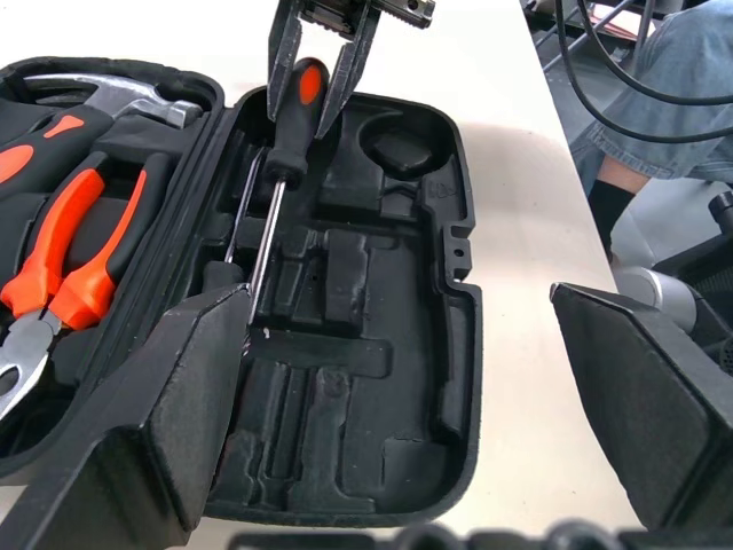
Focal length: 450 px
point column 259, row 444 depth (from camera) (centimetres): 17.0
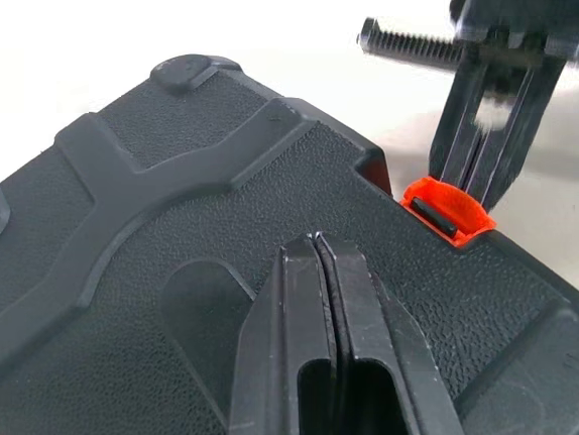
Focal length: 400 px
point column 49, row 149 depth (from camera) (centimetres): 15.1
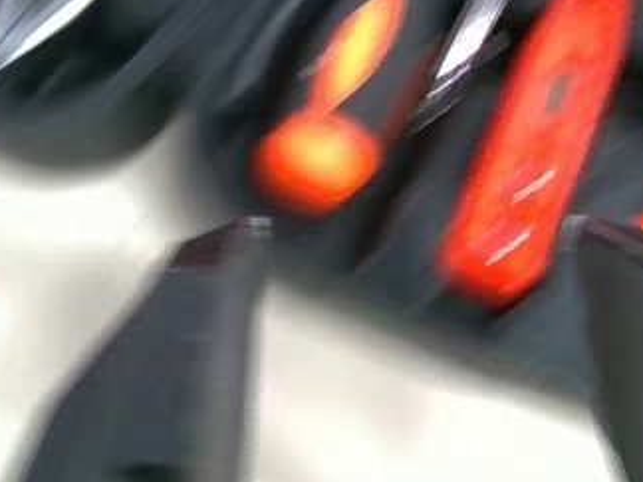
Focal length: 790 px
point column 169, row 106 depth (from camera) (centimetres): 15.8
